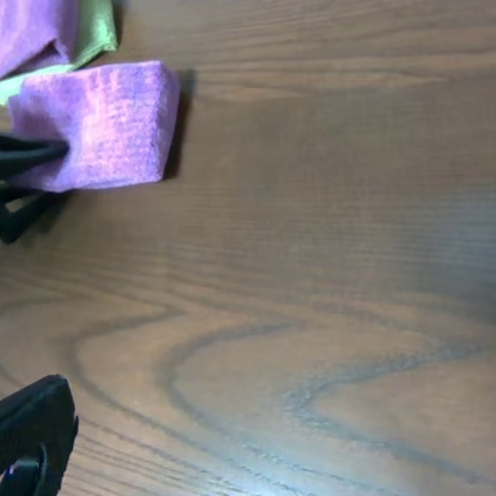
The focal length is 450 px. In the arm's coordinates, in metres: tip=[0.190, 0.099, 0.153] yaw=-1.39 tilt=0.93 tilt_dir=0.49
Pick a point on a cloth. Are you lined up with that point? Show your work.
Cloth: at (104, 108)
Spot straight below the gripper: (404, 437)
Gap right in the picture ~ -0.214 m
Gap up in the picture ~ 0.256 m
Picture right, in the arm's axes = (cos(yaw), sin(yaw)) = (cos(-1.39), sin(-1.39)) = (0.180, -0.984)
Picture up, in the arm's axes = (-sin(yaw), cos(yaw)) = (0.984, 0.180)
Move = gap right * picture right + gap up * picture up = -0.214 * (0.180, -0.984) + 0.256 * (0.984, 0.180) = (0.213, 0.257) m
New position = tip + move = (0.190, 0.099) + (0.213, 0.257) = (0.403, 0.356) m
Distance to move = sqrt(0.213**2 + 0.257**2) = 0.334 m
Lined up (within 0.02 m)? 0.334 >= 0.02, so no
